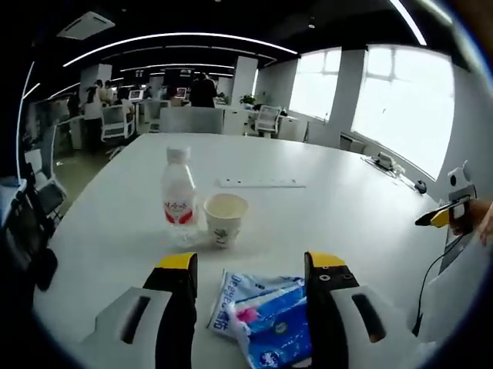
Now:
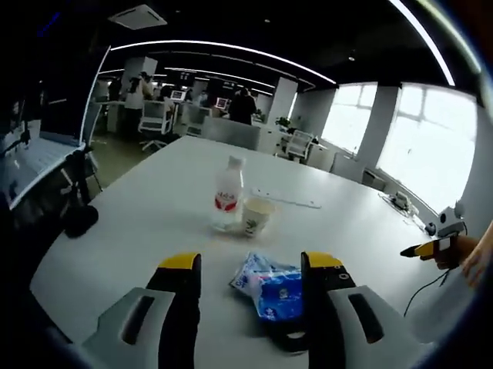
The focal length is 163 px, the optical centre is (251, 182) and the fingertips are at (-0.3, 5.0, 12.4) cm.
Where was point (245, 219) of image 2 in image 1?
[212, 228]
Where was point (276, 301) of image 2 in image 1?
[273, 342]
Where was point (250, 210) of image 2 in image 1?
[214, 217]
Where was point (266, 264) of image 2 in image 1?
[251, 286]
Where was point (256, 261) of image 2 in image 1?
[237, 285]
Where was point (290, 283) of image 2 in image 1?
[290, 314]
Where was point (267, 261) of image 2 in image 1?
[252, 280]
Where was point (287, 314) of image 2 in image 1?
[291, 352]
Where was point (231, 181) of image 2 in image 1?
[177, 182]
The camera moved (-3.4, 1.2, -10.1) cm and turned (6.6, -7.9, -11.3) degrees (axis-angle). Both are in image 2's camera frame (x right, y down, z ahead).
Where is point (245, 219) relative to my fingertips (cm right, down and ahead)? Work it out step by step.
Same point in image 1: (212, 228)
Lens distortion: too large to triangulate
Depth ~ 35.0 cm
Right of the camera ~ -1.3 cm
Down from the camera ~ 8.1 cm
From the fingertips = (right, down, depth) - fingertips = (-1.3, 8.1, 35.0) - (-0.3, 5.0, 12.4) = (-1.0, 3.1, 22.6) cm
Between the fingers? no
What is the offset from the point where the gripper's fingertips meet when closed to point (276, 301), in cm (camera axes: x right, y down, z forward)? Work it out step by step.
Same point in image 1: (273, 342)
Lens distortion: too large to triangulate
Depth ~ 18.8 cm
Right of the camera ~ 3.6 cm
Down from the camera ~ 17.3 cm
From the fingertips = (right, down, depth) - fingertips = (3.6, 17.3, 18.8) - (-0.3, 5.0, 12.4) = (3.9, 12.3, 6.4) cm
Between the fingers? no
